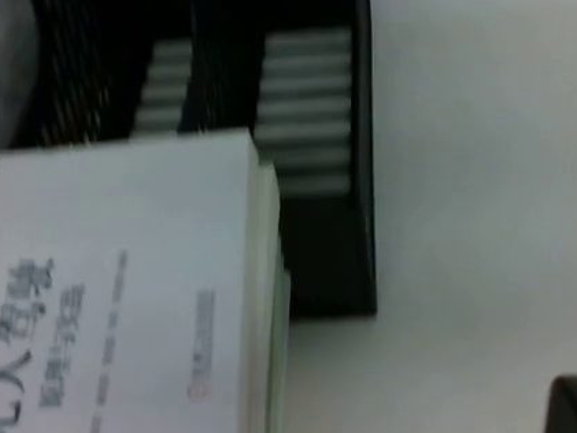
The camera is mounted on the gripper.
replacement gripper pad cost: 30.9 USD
In terms of depth, which comes first from the camera: the spot at (359, 330) or the point located at (317, 73)? -> The spot at (359, 330)
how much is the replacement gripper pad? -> The replacement gripper pad costs 30.9 USD.
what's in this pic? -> A blurry close-up of a stack of books with a white cover on top, next to a black slotted object on a pale surface.
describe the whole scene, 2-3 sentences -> A small stack of books sits at the lower left, the top one white with Chinese text running sideways on its cover. Behind it is a black object with rows of slots or ribs, partly covered by the books. The right side is mostly bare pale surface, with a bit of something dark at the lower right edge.
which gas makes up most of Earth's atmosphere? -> Nitrogen
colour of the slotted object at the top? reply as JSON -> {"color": "black"}
